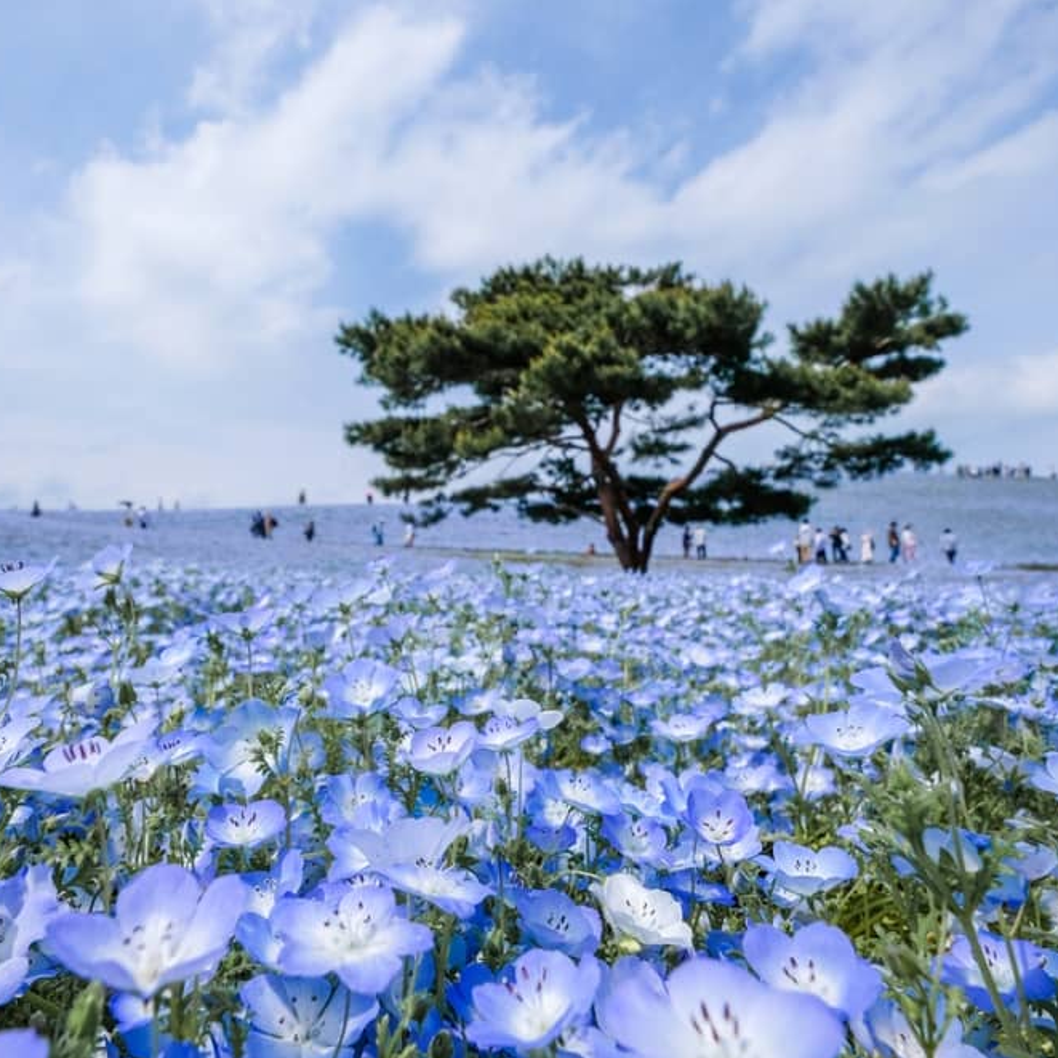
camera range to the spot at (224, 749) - 242 millimeters.
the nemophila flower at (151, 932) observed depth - 140 millimeters.
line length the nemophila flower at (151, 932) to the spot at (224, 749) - 102 millimeters.
